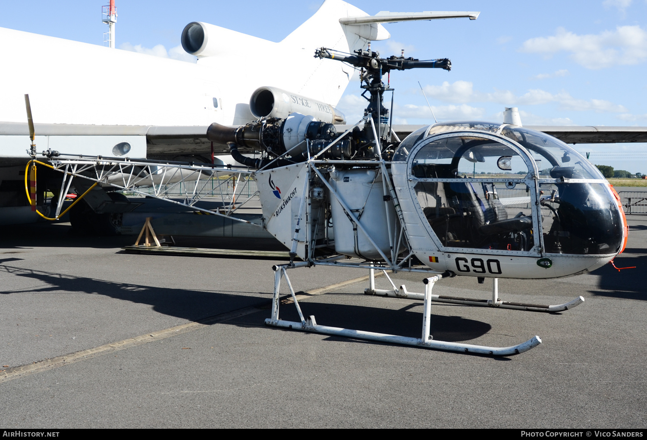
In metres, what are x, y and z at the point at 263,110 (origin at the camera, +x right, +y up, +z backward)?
(-1.56, 2.83, -13.34)

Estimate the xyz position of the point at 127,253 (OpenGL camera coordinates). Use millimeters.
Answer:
(-4877, -842, -12805)

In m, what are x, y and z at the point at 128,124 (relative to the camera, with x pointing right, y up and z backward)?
(-5.34, 2.63, -14.11)

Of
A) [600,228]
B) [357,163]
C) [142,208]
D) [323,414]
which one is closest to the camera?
[323,414]

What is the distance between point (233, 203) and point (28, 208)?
42.5 feet

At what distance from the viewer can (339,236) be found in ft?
21.1

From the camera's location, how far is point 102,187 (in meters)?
15.8

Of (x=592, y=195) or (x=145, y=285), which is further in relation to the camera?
(x=145, y=285)

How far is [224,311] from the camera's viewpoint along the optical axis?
23.6 feet

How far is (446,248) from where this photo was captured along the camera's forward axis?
18.5 ft

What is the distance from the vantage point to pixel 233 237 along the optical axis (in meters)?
13.6

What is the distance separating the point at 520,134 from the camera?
546 cm

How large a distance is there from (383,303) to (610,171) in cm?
5539

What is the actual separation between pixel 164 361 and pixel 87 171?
11.2 meters

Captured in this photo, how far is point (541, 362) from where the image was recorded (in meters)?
5.05

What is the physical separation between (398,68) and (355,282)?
4284 mm

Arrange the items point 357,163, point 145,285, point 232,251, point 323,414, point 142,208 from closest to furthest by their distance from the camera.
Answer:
point 323,414, point 357,163, point 145,285, point 232,251, point 142,208

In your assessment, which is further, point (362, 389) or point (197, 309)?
point (197, 309)

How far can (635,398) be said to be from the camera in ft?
13.5

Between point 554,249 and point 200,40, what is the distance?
51.9ft

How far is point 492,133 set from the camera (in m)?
5.42

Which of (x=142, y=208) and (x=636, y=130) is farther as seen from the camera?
(x=142, y=208)

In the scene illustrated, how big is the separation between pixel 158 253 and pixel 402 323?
801cm
